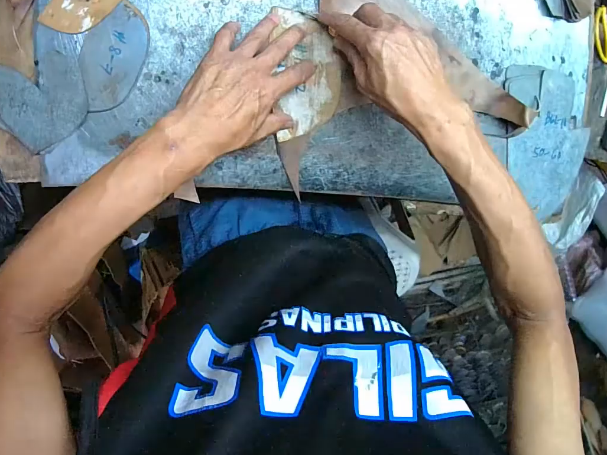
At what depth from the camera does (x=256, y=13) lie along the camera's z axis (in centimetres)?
33.1

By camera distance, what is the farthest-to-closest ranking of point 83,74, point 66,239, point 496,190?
1. point 83,74
2. point 496,190
3. point 66,239

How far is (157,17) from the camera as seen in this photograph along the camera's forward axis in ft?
1.03

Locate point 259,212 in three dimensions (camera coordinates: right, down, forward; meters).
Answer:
(-0.063, -0.022, 0.512)

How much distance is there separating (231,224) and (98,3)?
33.6cm

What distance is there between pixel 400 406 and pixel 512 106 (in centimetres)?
36.7

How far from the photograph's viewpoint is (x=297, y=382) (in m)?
0.24

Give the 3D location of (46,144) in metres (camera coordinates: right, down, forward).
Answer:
(-0.297, -0.100, 0.341)

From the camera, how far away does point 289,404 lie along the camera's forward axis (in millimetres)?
221

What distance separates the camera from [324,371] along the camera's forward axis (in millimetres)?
247

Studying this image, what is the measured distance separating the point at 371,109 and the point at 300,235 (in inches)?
6.65

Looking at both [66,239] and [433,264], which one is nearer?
[66,239]

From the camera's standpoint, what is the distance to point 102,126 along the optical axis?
0.36m

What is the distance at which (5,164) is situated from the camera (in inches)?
13.77

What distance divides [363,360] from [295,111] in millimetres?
265

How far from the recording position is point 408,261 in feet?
2.95

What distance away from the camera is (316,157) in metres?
0.41

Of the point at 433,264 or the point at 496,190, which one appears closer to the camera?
the point at 496,190

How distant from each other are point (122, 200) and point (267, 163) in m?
0.19

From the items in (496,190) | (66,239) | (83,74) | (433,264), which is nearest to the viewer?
(66,239)

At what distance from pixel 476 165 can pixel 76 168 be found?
42.8cm

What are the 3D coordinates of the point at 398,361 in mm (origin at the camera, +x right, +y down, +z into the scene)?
(73, 98, 253)
